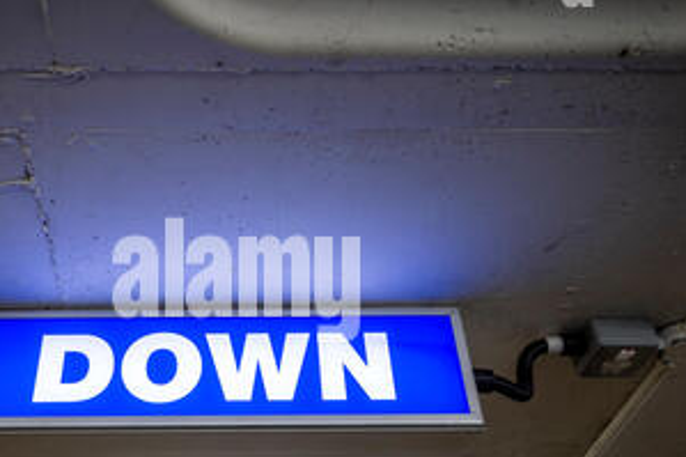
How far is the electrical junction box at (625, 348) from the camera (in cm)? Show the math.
Edge pixels: (584, 348), (663, 348)
True size ≈ 20.5 cm
Size in pixels = 663 − 584 = 79 px
Focal length ≈ 700 px
Depth = focal length × true size / size in pixels = 700 × 20.5 / 79 = 181.6 cm
